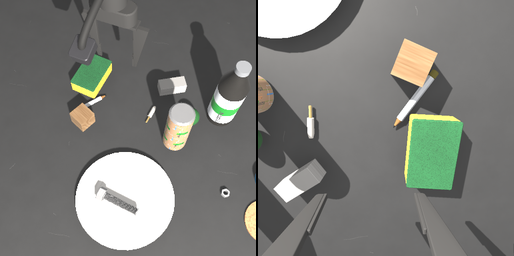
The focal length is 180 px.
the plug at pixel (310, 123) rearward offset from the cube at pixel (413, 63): 5.4cm
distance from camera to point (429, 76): 23.7cm
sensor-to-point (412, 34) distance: 23.1cm
